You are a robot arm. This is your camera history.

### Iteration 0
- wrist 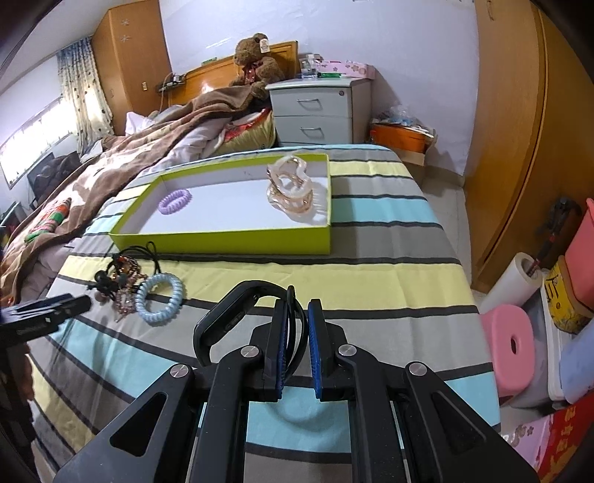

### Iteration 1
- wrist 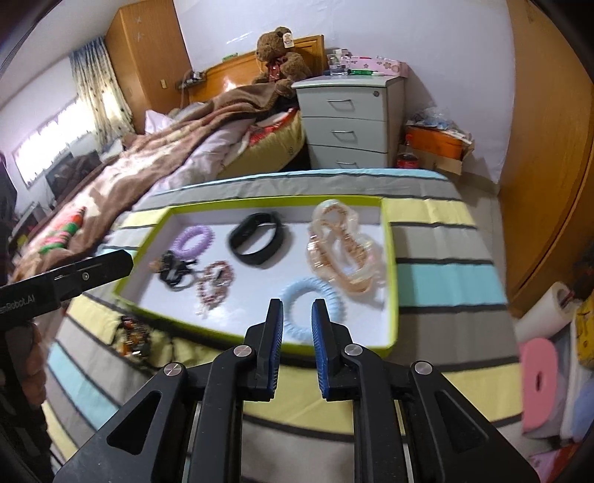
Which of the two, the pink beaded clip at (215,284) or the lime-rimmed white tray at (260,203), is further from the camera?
The lime-rimmed white tray
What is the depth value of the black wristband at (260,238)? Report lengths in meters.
Around 0.250 m
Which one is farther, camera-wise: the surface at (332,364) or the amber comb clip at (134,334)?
The amber comb clip at (134,334)
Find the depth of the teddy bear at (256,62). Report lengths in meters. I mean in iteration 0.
Around 0.926 m
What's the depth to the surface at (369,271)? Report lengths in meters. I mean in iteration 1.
Around 0.161 m
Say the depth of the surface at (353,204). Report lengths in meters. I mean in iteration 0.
Around 0.253 m
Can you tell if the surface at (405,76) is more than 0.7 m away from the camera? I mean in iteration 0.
Yes
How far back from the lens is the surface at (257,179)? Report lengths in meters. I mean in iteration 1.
Around 0.350 m
